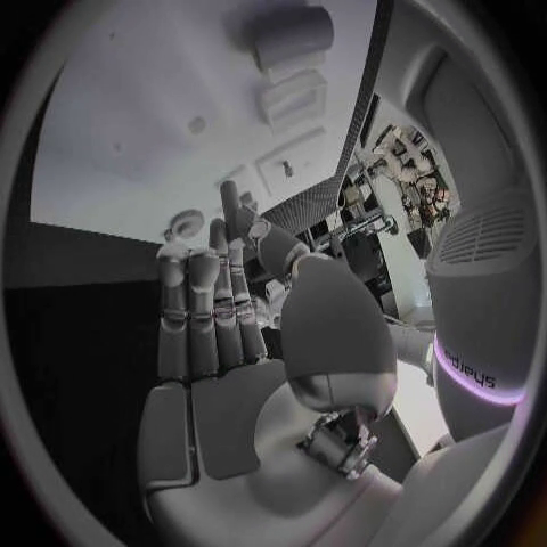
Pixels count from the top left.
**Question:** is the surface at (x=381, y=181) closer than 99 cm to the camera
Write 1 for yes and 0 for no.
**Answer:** 0

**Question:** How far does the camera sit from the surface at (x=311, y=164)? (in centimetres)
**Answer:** 24.7 cm.

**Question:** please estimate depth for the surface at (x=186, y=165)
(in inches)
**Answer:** 5.7 in.

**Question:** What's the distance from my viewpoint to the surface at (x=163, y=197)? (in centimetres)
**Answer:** 16.9 cm.

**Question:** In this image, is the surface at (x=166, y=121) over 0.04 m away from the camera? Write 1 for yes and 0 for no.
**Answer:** 1

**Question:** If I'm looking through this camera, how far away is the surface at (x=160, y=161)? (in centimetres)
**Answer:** 11.6 cm.

